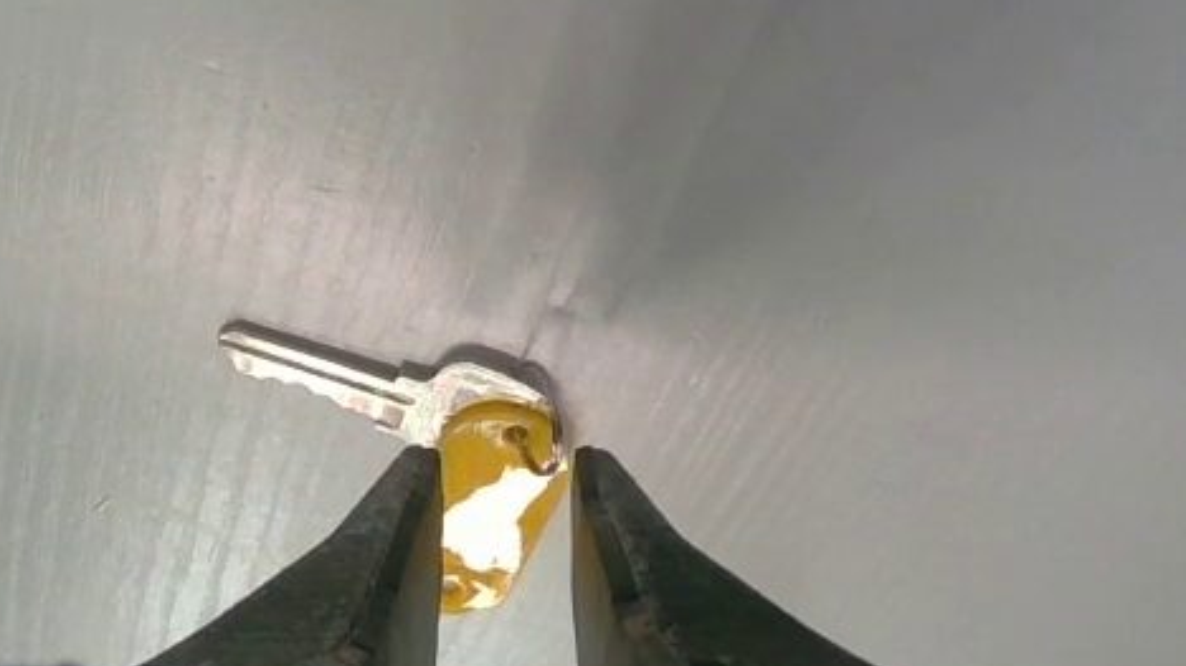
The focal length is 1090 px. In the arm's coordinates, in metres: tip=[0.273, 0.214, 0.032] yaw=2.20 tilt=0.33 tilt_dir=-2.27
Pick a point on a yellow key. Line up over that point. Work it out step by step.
Yellow key: pixel (503, 492)
Spot straight below the gripper: (517, 359)
Gap right in the picture ≈ -0.002 m
Gap up in the picture ≈ -0.023 m
Picture right, in the arm's axes = (cos(yaw), sin(yaw)) = (cos(2.20), sin(2.20)) = (-0.589, 0.808)
Picture up, in the arm's axes = (-sin(yaw), cos(yaw)) = (-0.808, -0.589)
Move = gap right × picture right + gap up × picture up = -0.002 × (-0.589, 0.808) + (-0.023) × (-0.808, -0.589) = (0.020, 0.012) m
Goal = tip + move = (0.273, 0.214) + (0.020, 0.012) = (0.293, 0.226) m
Length of the move = √(0.020² + 0.012²) = 0.023 m
Lined up before the move (within 0.02 m)? 0.023 ≥ 0.02, so no
